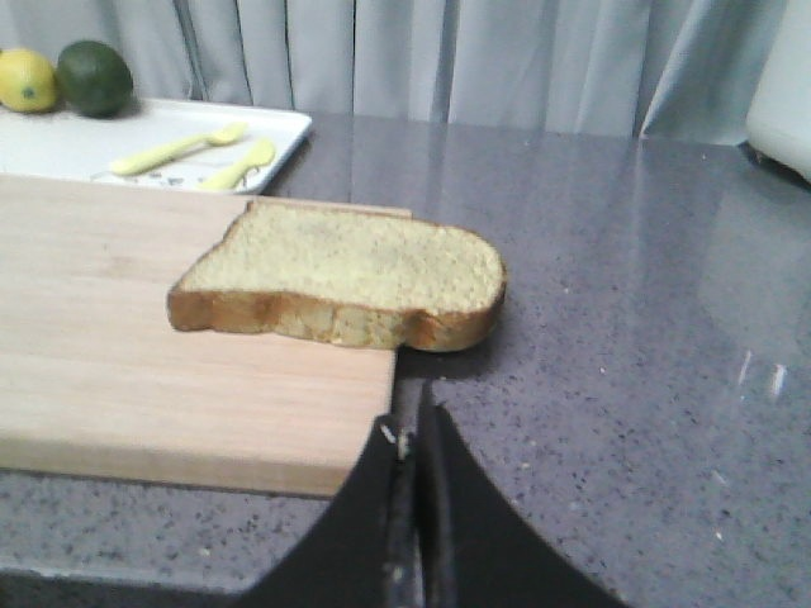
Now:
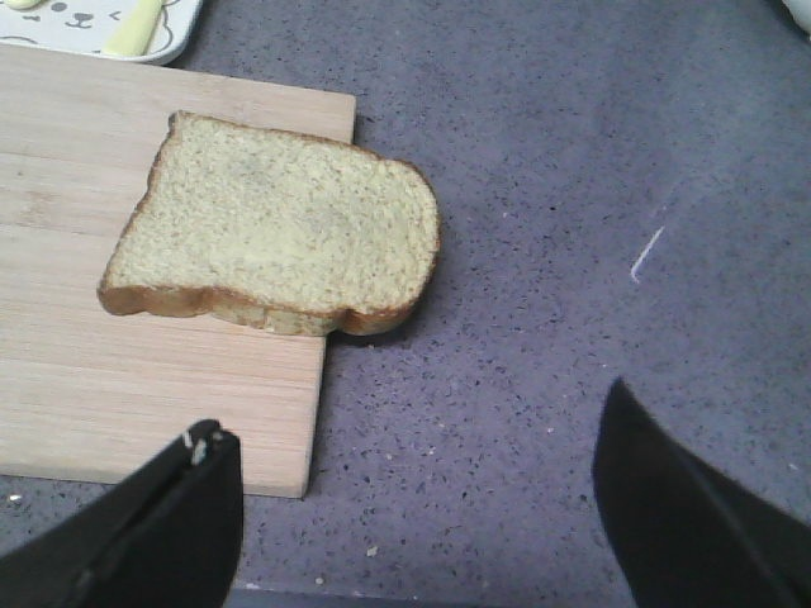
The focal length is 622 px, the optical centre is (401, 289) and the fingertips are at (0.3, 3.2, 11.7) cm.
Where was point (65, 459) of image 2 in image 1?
[109, 434]
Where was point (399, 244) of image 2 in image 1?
[465, 274]
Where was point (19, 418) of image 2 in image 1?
[67, 402]
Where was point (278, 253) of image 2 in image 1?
[345, 275]
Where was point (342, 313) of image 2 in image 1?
[413, 316]
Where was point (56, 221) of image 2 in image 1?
[132, 274]
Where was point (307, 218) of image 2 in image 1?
[373, 255]
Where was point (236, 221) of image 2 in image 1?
[305, 256]
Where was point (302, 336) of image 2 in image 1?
[371, 348]
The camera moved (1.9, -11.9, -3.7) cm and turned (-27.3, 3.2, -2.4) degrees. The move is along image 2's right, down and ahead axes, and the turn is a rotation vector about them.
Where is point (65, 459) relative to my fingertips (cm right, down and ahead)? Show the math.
Same point in image 1: (109, 434)
Lens distortion: small
Without the rotation = (109, 434) rotated by (27.3, -3.2, 2.4) degrees = (62, 118)
Shift in y = 118 - 459 = -341 px
Pixels from centre = 118 - 289 = -171 px
Depth = (focal length * move down - pixels from centre * move ahead) / shift = (622 * (-11.9) - (-171) * (-3.7)) / (-341) = (-7401.8 - 632.7) / (-341) = -8034.5 / (-341) = 23.6 cm
Right of the camera: about -12.6 cm
Down from the camera: about 6.3 cm
From the fingertips = (right, down, depth) - fingertips = (-12.6, 6.3, 23.6) - (0.3, 3.2, 11.7) = (-12.9, 3.1, 11.9) cm
Between the fingers? no
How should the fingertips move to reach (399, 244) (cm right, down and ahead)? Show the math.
Same point in image 1: (465, 274)
Lens distortion: small
Without the rotation = (465, 274) rotated by (27.3, -3.2, 2.4) degrees = (443, -48)
Shift in y = -48 - 244 = -292 px
Pixels from centre = -48 - 289 = -337 px
Depth = (focal length * move down - pixels from centre * move ahead) / shift = (622 * (-11.9) - (-337) * (-3.7)) / (-292) = (-7401.8 - 1246.9) / (-292) = -8648.7 / (-292) = 29.6 cm
Right of the camera = (x - centre x) * depth / focal length = (399 - 401) * 29.6 / 622 = -0.1 cm
Down from the camera = (y - centre y) * depth / focal length = (244 - 289) * 29.6 / 622 = -2.1 cm
From the fingertips = (right, down, depth) - fingertips = (-0.1, -2.1, 29.6) - (0.3, 3.2, 11.7) = (-0.4, -5.3, 17.9) cm
Between the fingers? no
